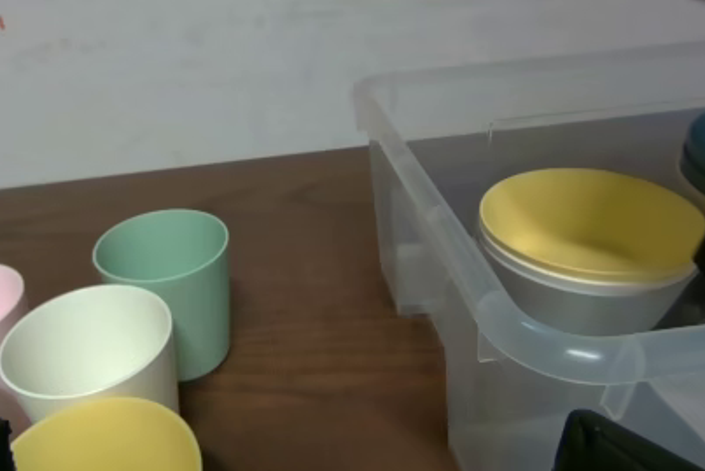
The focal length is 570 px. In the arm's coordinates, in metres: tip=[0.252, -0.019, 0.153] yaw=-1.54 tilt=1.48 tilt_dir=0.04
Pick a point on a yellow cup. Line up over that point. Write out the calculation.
Yellow cup: pixel (107, 457)
Where the gripper would land: below the picture
Gap right in the picture ~ -0.073 m
Gap up in the picture ~ 0.084 m
Picture right, in the arm's axes = (cos(yaw), sin(yaw)) = (cos(-1.54), sin(-1.54)) = (0.031, -1.000)
Picture up, in the arm's axes = (-sin(yaw), cos(yaw)) = (1.000, 0.031)
Move = gap right * picture right + gap up * picture up = -0.073 * (0.031, -1.000) + 0.084 * (1.000, 0.031) = (0.082, 0.076) m
Goal = tip + move = (0.252, -0.019) + (0.082, 0.076) = (0.334, 0.057) m
Distance to move = sqrt(0.082**2 + 0.076**2) = 0.112 m
Lined up to begin with (within 0.02 m)? 0.112 >= 0.02, so no
